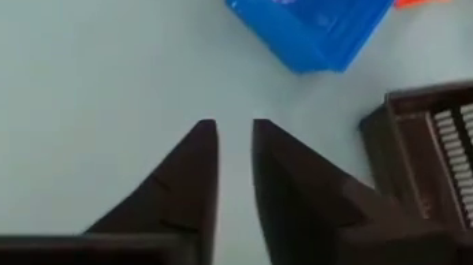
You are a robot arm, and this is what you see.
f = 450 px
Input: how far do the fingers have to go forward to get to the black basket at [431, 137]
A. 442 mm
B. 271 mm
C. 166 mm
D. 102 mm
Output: B.
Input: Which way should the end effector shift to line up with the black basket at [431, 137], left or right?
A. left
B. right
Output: B.
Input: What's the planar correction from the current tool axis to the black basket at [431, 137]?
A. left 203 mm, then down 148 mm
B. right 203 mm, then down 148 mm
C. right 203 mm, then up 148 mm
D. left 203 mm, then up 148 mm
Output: B.
